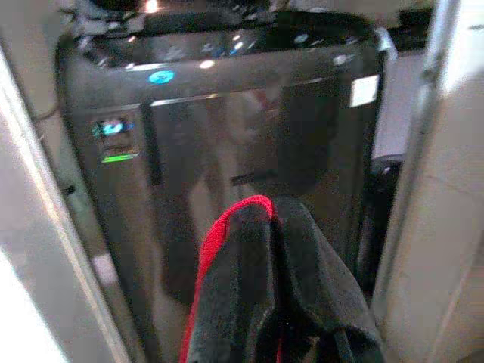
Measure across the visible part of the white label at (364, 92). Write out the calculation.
Real size ≈ 4.9 cm
Edges: (364, 77), (364, 103)
Size in the image = 103 - 77 = 26 px
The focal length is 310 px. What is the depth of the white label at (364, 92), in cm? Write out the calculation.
Depth = focal length * real size / size in the image = 310 * 4.9 / 26 = 58.4 cm
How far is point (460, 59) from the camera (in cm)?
53.2
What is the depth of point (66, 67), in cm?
38.1
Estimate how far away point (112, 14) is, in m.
0.652
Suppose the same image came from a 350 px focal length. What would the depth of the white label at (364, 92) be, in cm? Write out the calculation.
Depth = focal length * real size / size in the image = 350 * 4.9 / 26 = 66.0 cm
